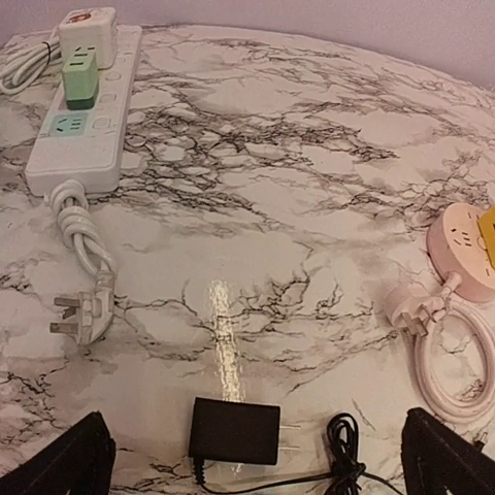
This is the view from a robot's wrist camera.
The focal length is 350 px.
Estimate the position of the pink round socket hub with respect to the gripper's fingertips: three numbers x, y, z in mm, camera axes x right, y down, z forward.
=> (180, -60, 181)
